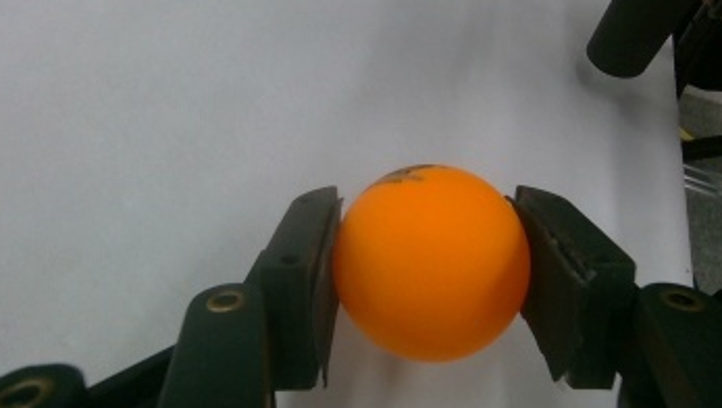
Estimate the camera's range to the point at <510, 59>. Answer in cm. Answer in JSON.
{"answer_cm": 18.6}
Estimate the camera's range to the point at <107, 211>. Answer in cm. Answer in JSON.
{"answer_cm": 12.6}
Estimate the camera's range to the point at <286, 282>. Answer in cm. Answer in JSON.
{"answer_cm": 6.8}
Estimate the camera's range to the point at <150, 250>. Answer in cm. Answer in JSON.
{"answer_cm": 12.2}
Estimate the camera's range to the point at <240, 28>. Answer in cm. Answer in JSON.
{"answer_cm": 17.0}
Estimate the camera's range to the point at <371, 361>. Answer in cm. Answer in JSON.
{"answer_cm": 11.6}
